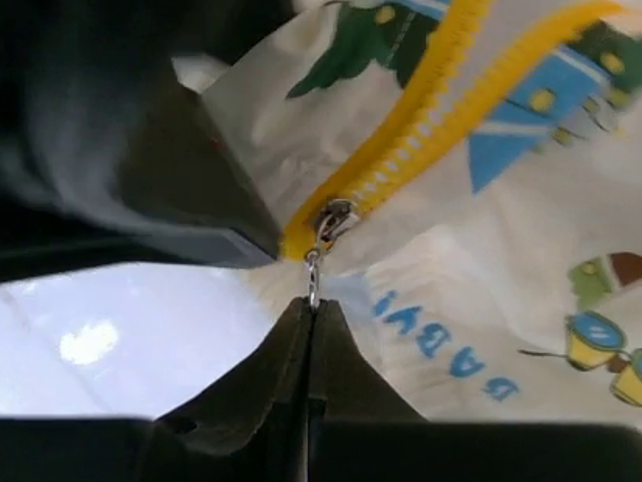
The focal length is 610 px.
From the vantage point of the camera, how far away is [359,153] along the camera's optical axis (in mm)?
134

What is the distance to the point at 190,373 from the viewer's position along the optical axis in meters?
0.321

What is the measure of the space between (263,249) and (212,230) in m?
0.019

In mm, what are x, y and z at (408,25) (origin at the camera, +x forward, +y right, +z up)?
(122, 18, 43)

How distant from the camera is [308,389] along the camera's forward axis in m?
0.090

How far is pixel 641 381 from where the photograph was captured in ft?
0.675

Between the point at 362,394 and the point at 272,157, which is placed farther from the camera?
the point at 272,157

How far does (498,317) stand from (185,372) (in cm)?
17.6

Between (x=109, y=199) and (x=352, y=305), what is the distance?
0.404ft

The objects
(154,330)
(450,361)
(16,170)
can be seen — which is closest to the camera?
(16,170)

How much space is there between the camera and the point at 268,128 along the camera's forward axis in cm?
12.3

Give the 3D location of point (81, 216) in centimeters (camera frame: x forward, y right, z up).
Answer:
(9.7, -3.8, 0.4)

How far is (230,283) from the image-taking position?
29.4cm

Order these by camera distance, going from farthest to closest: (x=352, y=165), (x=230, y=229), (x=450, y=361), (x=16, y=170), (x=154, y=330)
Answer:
1. (x=154, y=330)
2. (x=450, y=361)
3. (x=352, y=165)
4. (x=230, y=229)
5. (x=16, y=170)

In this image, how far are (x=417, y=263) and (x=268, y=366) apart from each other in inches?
4.44

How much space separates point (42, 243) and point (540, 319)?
0.171 meters

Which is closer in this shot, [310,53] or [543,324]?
[310,53]

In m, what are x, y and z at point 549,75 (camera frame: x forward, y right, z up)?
(0.142, 0.054, 0.039)

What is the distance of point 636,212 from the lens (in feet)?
0.632

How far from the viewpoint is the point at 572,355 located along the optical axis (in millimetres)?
211

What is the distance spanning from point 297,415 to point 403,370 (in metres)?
0.134

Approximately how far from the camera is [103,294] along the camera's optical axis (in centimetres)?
32.5

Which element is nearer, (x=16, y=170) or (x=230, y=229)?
(x=16, y=170)
